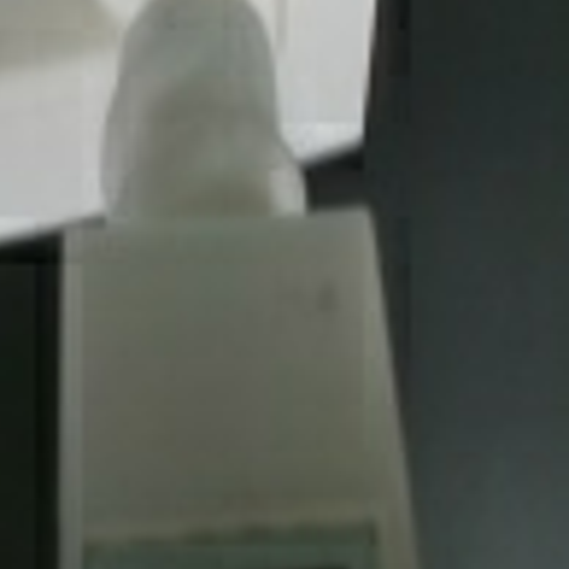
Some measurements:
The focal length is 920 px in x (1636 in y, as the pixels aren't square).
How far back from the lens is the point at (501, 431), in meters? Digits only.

0.330

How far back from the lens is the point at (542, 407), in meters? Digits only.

0.329

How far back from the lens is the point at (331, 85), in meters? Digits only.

0.212

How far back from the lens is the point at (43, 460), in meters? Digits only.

0.282

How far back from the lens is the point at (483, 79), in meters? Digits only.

0.260

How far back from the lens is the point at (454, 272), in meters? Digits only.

0.290

